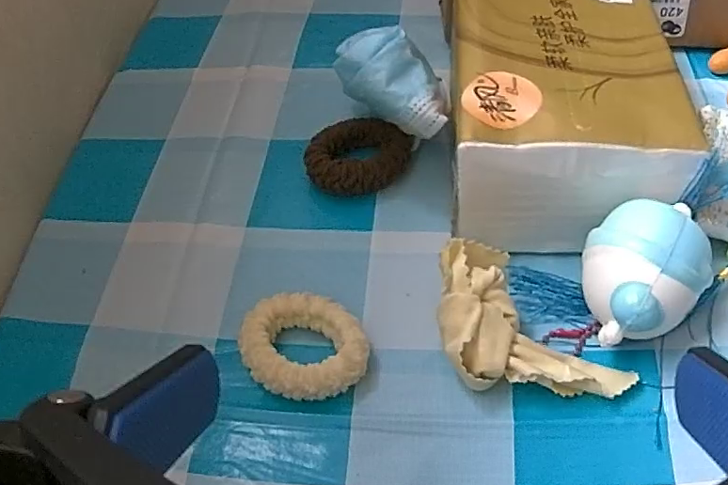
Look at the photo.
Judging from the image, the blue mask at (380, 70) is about 2 inches long.
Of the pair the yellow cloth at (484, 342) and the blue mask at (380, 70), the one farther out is the blue mask.
